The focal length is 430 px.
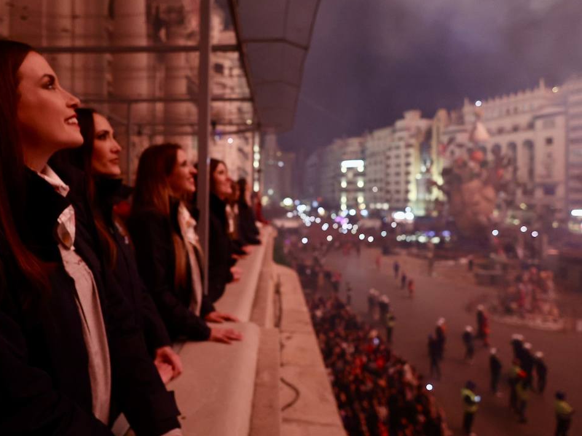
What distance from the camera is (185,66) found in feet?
37.1

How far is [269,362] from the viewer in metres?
2.69

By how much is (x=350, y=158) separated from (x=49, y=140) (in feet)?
245

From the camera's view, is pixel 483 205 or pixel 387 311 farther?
pixel 483 205

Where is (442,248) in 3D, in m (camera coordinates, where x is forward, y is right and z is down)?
(48.14, 16.40, 3.25)

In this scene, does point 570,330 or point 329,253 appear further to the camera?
point 329,253

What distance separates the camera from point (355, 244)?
53.2 m

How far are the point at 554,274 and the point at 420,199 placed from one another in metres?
28.6

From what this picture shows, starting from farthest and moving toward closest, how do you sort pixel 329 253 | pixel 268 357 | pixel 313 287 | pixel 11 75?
1. pixel 329 253
2. pixel 313 287
3. pixel 268 357
4. pixel 11 75

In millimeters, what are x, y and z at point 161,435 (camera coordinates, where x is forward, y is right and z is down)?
(1232, -369, 617)

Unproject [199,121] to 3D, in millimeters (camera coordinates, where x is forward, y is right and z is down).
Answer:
(2978, -653, -687)

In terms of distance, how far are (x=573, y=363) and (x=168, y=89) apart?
35.3 meters

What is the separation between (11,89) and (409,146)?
233 feet

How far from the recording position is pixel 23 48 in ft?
3.39

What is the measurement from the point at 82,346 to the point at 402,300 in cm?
4514

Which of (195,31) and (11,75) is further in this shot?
(195,31)

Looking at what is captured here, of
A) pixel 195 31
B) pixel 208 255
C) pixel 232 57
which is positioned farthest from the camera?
pixel 195 31

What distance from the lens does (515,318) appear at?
126ft

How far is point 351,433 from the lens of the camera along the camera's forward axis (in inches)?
347

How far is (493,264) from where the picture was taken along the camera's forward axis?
41172 millimetres

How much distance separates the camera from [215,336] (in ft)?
7.72

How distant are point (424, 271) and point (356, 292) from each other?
11197 mm

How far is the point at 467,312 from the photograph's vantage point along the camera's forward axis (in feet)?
132
